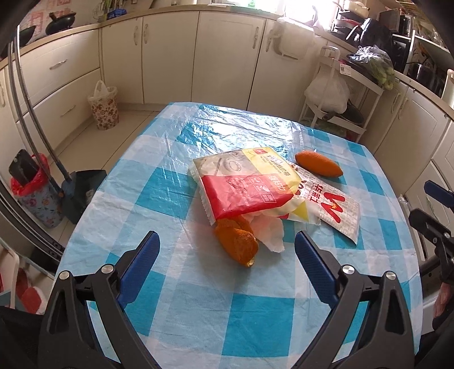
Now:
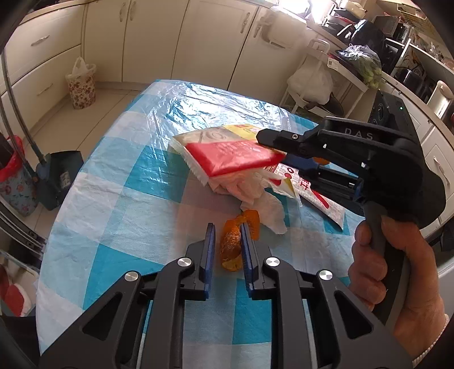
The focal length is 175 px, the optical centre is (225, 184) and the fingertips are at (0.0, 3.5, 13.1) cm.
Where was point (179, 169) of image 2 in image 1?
[186, 189]
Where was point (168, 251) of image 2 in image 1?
[169, 262]
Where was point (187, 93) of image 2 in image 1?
[198, 115]
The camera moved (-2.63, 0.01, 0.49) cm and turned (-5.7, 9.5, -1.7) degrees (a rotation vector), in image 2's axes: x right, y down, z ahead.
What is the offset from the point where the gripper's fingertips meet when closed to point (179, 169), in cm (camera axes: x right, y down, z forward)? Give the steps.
In image 1: (186, 189)
Lens distortion: small
Corrected for the turn = (186, 189) rotated by (5.7, -9.5, 1.7) degrees = (154, 170)
Disparity in x = 154 - 179 = -25 px
Pixels from centre = 154 - 225 = -71 px
Depth = (focal length * move right - pixels from centre * move ahead) / disparity = (175 * (-2.63) - (-71) * 0.49) / (-25) = (-460.25 - (-34.79)) / (-25) = -425.46 / (-25) = 17.0 cm
Right of the camera = (x - centre x) * depth / focal length = (179 - 225) * 17.0 / 175 = -4.5 cm
Down from the camera = (y - centre y) * depth / focal length = (169 - 184) * 17.0 / 175 = -1.5 cm
Offset = (right, down, depth) - fingertips = (-4.5, -1.5, 17.0) - (0.0, 3.5, 13.1) = (-4.5, -5.0, 3.9) cm
Between the fingers? no
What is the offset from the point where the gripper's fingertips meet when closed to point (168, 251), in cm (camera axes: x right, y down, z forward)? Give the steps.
In image 1: (169, 262)
Lens distortion: large, but it has little effect on this depth
Corrected for the turn = (169, 262) rotated by (5.7, -9.5, 1.7) degrees = (136, 244)
Disparity in x = 136 - 168 = -32 px
Pixels from centre = 136 - 225 = -89 px
Depth = (focal length * move right - pixels from centre * move ahead) / disparity = (175 * (-2.63) - (-89) * 0.49) / (-32) = (-460.25 - (-43.61)) / (-32) = -416.64 / (-32) = 13.0 cm
Right of the camera ~ -4.7 cm
Down from the camera ~ 5.4 cm
Offset = (right, down, depth) - fingertips = (-4.7, 5.4, 13.0) - (0.0, 3.5, 13.1) = (-4.7, 1.9, -0.1) cm
Between the fingers? no
